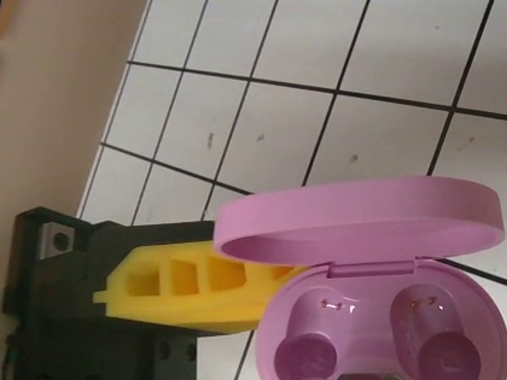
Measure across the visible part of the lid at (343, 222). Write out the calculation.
Physical size ≈ 5.5 cm
Edges: (214, 231), (500, 212)
Size in the image = √((500 − 214)² + (231 − 212)²) = 287 px
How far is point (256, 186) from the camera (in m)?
0.415
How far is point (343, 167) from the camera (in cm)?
36.8
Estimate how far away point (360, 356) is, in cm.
11.1
